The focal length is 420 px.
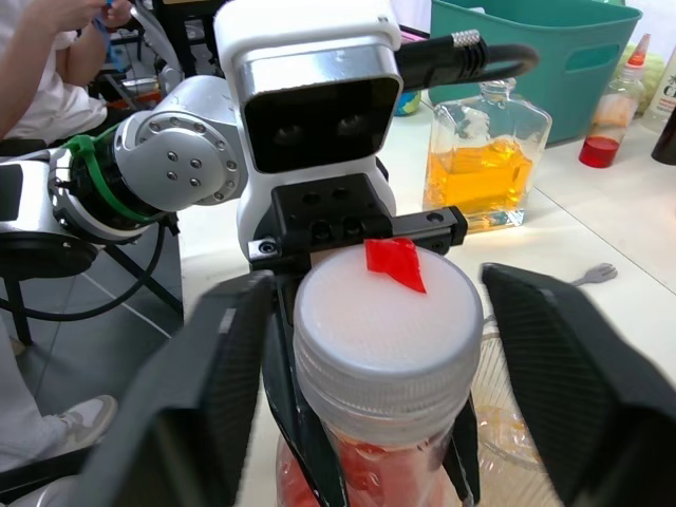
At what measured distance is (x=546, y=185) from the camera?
47.9 centimetres

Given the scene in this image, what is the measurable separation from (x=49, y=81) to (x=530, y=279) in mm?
1101

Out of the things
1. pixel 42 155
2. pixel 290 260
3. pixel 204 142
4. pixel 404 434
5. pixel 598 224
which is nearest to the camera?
pixel 404 434

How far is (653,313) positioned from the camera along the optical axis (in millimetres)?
330

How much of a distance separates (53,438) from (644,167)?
1.190 meters

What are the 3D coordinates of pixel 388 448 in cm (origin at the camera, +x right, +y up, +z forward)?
(1.1, -4.3, 9.0)

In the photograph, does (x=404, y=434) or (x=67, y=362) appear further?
(x=67, y=362)

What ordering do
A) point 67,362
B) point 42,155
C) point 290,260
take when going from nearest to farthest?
point 290,260, point 42,155, point 67,362

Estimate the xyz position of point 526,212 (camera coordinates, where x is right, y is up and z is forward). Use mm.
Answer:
(202, 39, 440)

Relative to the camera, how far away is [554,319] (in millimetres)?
72

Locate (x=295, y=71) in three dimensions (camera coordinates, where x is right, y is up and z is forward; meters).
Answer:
(-0.010, 0.041, 0.096)

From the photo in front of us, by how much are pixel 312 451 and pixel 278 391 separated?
0.018 meters

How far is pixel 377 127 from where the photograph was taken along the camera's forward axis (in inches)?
4.69

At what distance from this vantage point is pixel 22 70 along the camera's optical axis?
802 millimetres

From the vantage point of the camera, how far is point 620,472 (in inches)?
2.56

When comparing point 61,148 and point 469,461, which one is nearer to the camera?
point 469,461

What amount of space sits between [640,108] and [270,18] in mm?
677

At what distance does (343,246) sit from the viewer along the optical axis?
12.7cm

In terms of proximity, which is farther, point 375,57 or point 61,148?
point 61,148

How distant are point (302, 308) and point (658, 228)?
0.467 m

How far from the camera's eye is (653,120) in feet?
1.894

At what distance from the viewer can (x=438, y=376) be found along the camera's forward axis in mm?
80

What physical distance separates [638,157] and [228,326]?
626 mm
